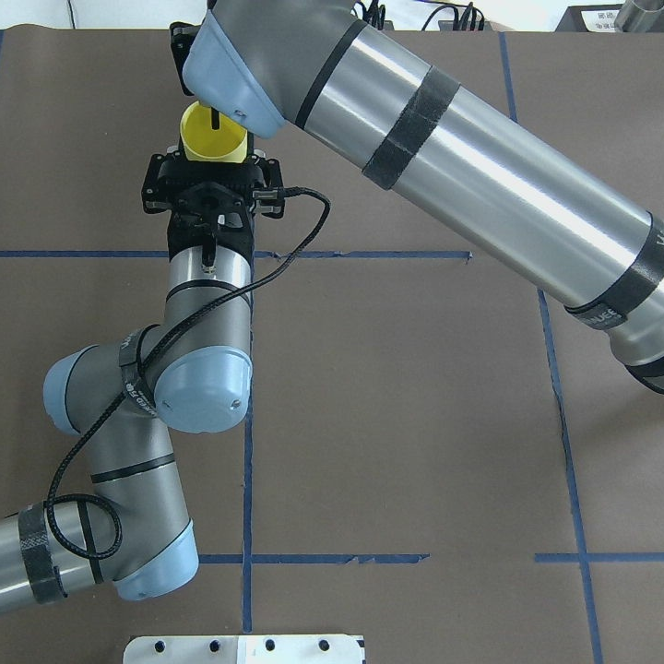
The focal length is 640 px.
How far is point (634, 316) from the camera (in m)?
0.40
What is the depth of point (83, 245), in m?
0.90
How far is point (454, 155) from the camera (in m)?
0.39
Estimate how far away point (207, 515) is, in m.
0.78
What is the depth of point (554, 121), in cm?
98.0
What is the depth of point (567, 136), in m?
0.97
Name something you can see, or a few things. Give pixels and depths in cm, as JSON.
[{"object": "silver metal cup", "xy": [634, 16], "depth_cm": 107.6}]
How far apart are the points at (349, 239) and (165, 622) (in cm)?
54.3
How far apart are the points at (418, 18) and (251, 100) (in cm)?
93.8
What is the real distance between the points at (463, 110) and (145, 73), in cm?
74.5
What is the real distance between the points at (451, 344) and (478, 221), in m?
0.47
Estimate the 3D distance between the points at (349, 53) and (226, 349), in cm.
23.5
